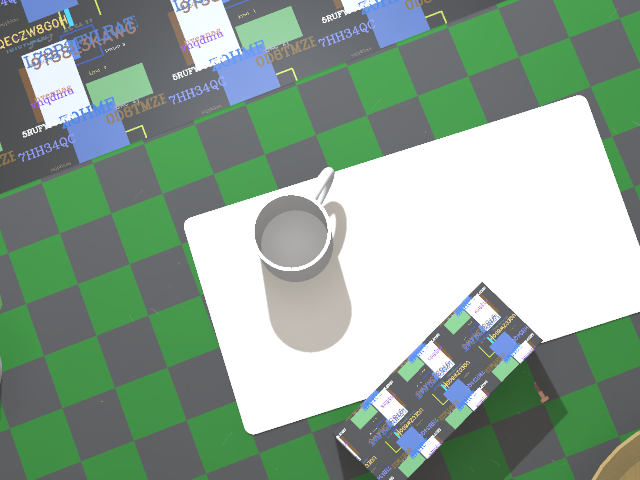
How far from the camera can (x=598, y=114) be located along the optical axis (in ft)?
3.89

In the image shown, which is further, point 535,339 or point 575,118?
point 575,118

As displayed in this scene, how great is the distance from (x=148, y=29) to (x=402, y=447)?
1.01 metres

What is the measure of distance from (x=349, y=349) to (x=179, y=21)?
882mm

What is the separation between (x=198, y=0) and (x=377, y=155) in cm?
79.9

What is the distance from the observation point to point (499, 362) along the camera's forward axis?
1.08m

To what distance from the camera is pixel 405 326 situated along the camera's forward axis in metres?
1.16

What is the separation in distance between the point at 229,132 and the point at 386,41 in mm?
734

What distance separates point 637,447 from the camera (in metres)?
1.11

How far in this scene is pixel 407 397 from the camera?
3.554 feet

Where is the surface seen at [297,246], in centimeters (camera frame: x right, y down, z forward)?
(-2.1, 0.6, 117.1)

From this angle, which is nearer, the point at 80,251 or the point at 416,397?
the point at 416,397

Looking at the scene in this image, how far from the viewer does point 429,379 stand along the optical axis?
108.5cm

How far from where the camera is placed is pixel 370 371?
3.793 feet

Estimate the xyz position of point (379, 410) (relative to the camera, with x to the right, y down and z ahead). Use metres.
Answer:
(0.051, 0.146, 1.082)

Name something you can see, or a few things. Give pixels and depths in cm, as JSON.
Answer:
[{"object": "box", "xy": [438, 386], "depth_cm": 108.4}]

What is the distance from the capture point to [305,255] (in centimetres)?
117.0
